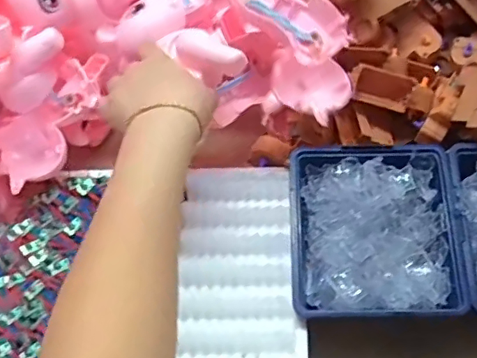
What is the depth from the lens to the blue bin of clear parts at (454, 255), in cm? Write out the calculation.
Edge pixels: (290, 253), (462, 253)
Physical size across the line of sight ≈ 15.4 cm
Size in the image = 462 - 290 = 172 px
Focal length ≈ 520 px
Distance from the camera = focal length · physical size / size in the image = 520 · 15.4 / 172 = 46.6 cm
